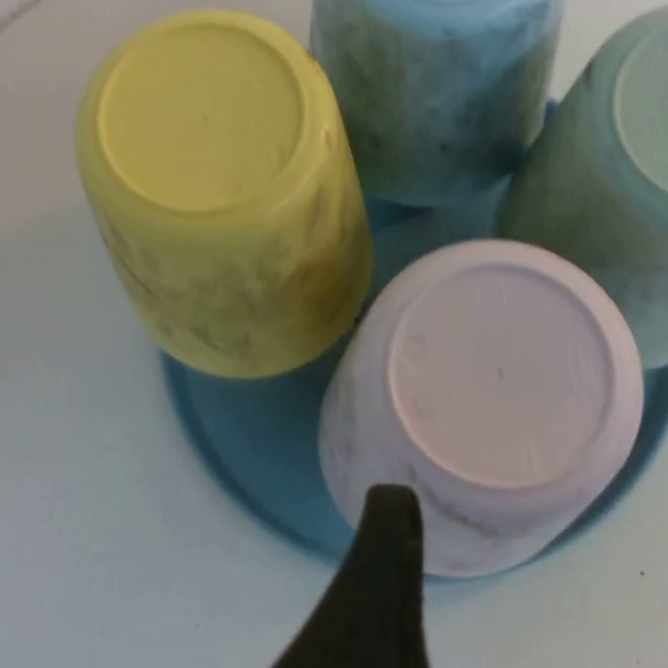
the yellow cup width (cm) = 6.0
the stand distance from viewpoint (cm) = 33.2
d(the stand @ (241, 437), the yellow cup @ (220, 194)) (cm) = 16.6
